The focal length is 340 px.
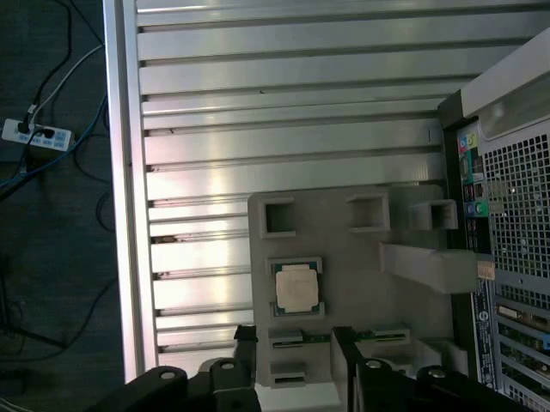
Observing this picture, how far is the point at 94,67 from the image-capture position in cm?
120.8

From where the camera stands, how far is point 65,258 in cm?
118.5

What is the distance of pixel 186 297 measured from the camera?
37.1 cm

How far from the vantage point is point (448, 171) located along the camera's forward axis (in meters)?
0.366

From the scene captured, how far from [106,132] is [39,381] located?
35.68 inches

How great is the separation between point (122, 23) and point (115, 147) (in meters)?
0.145

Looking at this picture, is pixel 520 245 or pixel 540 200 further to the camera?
pixel 520 245

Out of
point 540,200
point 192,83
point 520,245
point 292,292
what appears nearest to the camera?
point 540,200

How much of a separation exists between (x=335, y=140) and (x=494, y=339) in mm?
272

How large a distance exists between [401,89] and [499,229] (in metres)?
0.184

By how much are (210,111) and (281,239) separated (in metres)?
0.164

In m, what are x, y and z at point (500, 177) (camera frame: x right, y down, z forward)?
(0.205, -0.030, 0.305)

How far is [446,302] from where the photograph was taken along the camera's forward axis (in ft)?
1.220

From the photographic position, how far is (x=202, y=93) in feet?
1.249

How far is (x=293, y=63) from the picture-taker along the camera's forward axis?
384mm

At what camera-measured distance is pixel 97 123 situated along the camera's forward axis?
1202 mm

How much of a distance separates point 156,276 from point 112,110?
0.629 ft

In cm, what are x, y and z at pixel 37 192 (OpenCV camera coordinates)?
(-83.9, -6.1, 118.8)

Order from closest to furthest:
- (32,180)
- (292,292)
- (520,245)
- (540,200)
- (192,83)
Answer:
1. (540,200)
2. (520,245)
3. (292,292)
4. (192,83)
5. (32,180)

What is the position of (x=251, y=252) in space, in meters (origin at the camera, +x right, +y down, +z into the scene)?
(-0.025, 0.046, 0.368)

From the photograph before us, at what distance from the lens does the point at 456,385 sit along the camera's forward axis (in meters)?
0.098

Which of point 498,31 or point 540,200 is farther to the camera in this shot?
point 498,31

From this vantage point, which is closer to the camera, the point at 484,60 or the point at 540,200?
the point at 540,200
